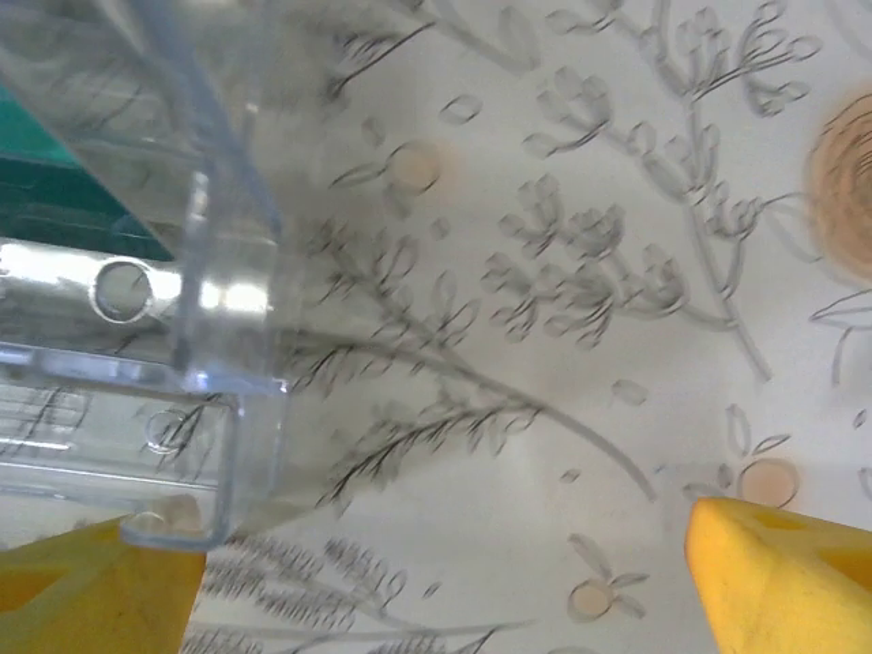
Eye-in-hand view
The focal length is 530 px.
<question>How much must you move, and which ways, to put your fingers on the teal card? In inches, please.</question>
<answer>left 2.6 / up 2.2 / forward 0.9</answer>
